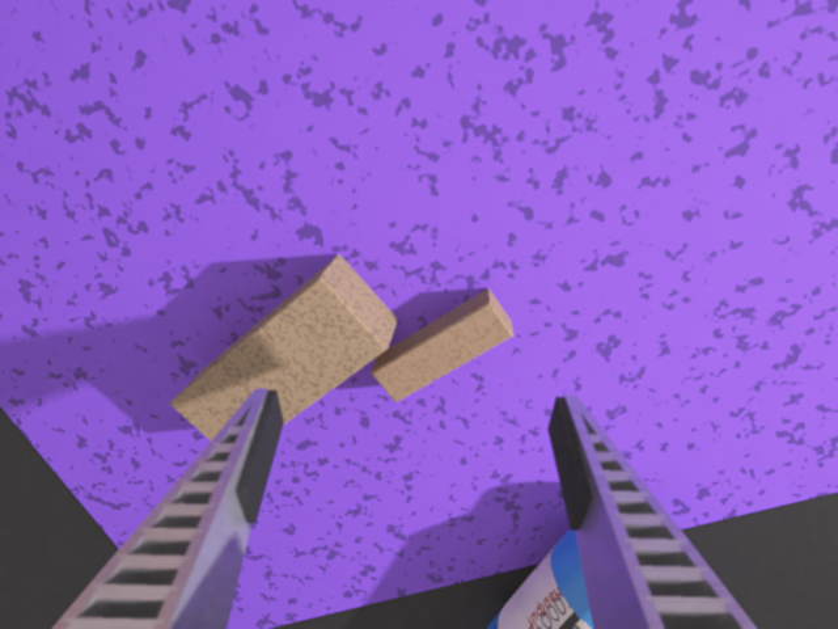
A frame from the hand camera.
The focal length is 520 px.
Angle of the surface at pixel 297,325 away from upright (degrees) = 90°
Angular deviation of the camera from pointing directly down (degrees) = 23°
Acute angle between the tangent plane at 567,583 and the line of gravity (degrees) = 26°
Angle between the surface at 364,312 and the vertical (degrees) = 1°
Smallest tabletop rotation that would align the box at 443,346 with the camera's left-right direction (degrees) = 35°
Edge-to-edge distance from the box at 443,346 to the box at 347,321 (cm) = 0.8 centimeters
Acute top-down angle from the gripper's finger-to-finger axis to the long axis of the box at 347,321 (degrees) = 41°
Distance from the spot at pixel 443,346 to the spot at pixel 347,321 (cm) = 4.0 centimeters
